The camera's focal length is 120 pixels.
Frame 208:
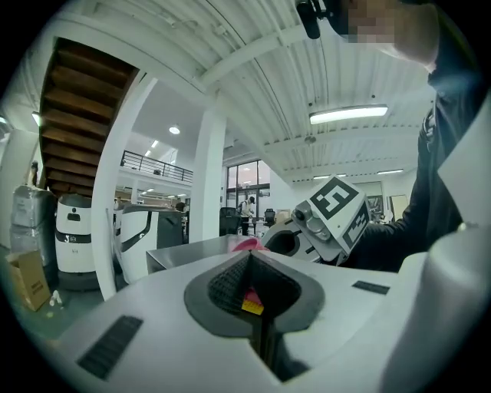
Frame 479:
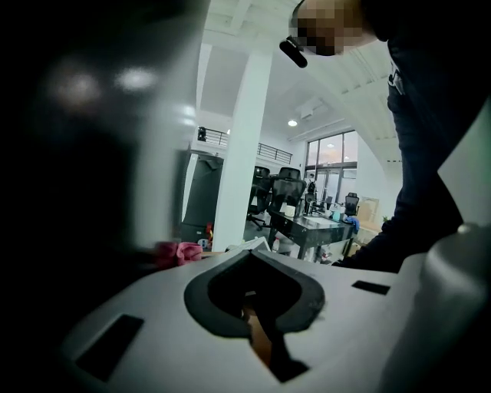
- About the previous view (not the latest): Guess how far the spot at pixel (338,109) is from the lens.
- The picture puts the spot at pixel (338,109) at a depth of 1.13 m.
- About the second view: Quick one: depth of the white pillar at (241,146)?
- Along the camera's viewing axis, the white pillar at (241,146) is 0.82 m out.
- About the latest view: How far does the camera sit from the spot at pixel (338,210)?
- The range from the camera to the spot at pixel (338,210) is 1.28 m.
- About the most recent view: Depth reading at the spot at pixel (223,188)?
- The spot at pixel (223,188) has a depth from the camera of 0.82 m.
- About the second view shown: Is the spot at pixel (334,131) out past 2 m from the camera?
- yes
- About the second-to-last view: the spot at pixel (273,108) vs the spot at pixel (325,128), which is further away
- Of the spot at pixel (273,108) and the spot at pixel (325,128), the one sitting further away is the spot at pixel (325,128).
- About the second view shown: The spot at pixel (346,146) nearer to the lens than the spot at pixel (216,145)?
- yes
